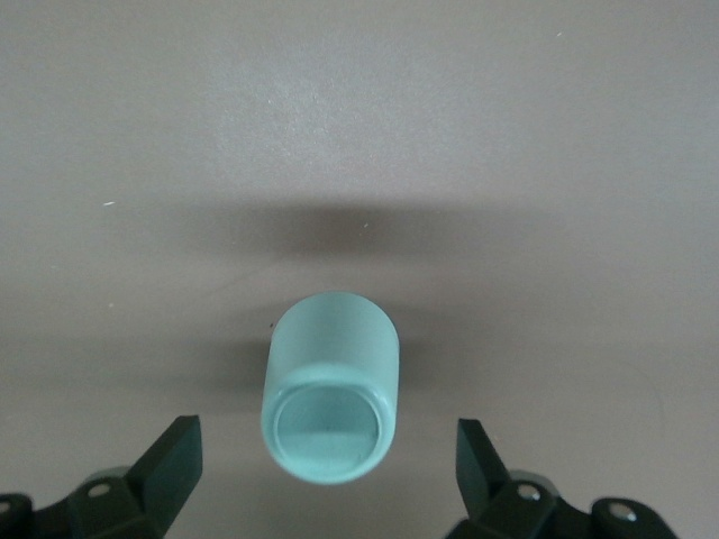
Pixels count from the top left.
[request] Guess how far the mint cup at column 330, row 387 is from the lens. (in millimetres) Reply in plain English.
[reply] Close to 176 mm.
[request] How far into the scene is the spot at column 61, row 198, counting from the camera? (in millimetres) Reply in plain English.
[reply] 235 mm, roughly.
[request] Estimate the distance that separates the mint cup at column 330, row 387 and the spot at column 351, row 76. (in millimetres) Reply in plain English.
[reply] That's roughly 157 mm.
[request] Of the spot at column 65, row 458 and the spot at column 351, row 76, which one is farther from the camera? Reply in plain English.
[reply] The spot at column 65, row 458, by depth.
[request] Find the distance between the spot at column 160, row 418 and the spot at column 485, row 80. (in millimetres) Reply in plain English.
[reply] The distance is about 271 mm.
